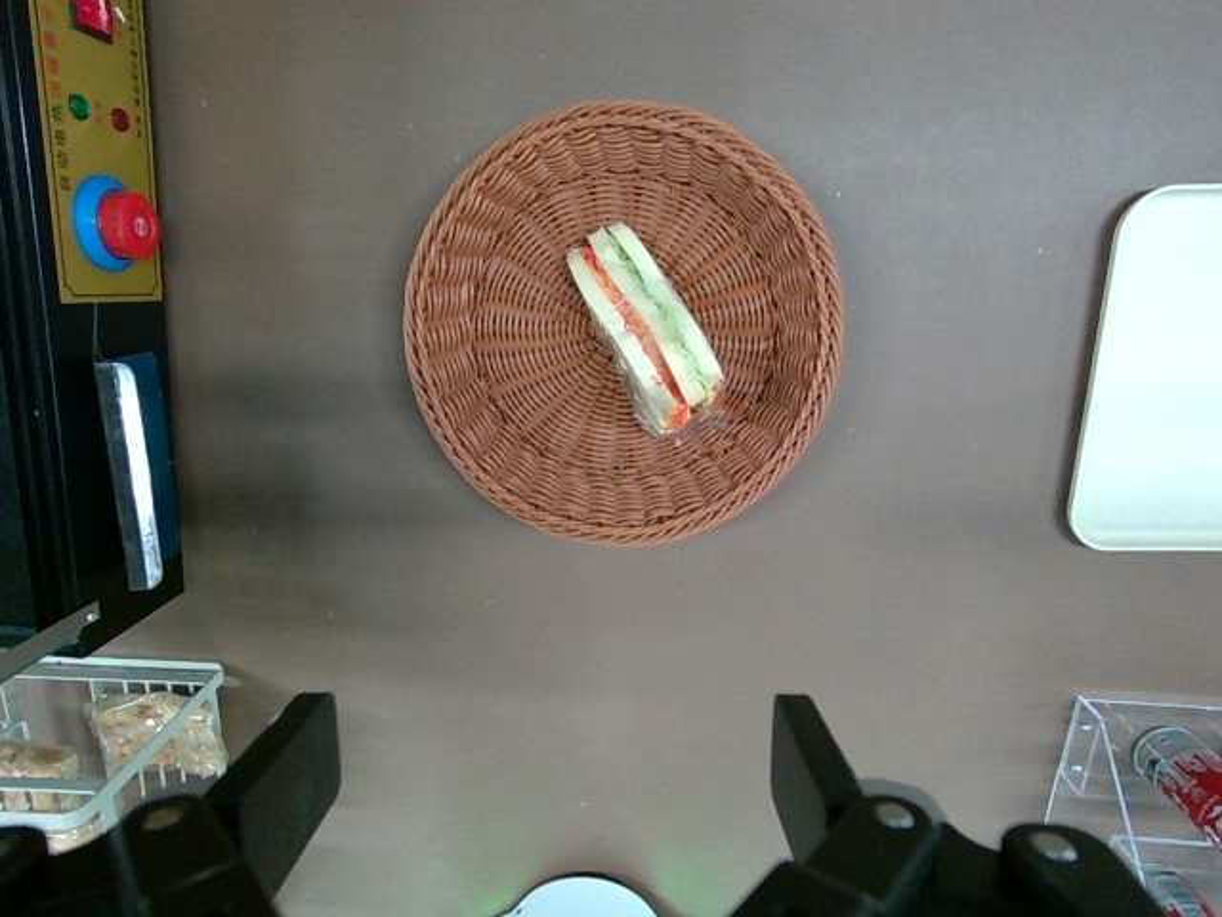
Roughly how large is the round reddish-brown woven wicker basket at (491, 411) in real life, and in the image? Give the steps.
Real size ≈ 29.0 cm
Edge pixels: (603, 544), (643, 104)
Size in pixels = √((643 - 603)² + (544 - 104)²) = 442 px
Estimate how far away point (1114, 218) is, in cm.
51.1
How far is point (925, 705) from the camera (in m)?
0.623
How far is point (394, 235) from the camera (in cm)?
53.5
